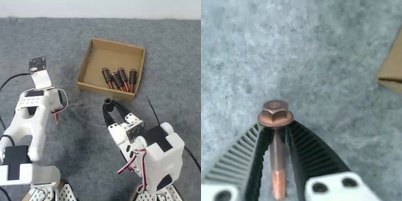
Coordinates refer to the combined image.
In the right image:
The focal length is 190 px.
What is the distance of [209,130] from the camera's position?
5.20 inches

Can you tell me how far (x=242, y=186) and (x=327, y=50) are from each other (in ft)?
0.344

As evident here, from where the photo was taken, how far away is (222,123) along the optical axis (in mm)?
133

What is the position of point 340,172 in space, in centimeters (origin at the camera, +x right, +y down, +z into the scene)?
(1.6, 3.1, 8.2)

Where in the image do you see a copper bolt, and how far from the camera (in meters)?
(276, 114), 0.111 meters

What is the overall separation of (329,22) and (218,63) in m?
0.084

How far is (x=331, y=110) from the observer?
14.5 cm

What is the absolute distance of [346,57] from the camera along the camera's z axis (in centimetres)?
14.3

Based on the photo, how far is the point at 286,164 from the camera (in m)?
0.138

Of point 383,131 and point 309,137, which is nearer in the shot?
point 309,137

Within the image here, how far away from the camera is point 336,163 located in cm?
8.8

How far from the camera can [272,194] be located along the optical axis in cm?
14.4

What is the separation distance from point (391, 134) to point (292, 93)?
8.4cm

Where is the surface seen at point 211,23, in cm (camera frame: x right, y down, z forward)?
(-6.1, -5.2, 12.6)

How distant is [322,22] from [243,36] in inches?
2.22

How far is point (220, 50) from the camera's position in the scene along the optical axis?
12.8cm
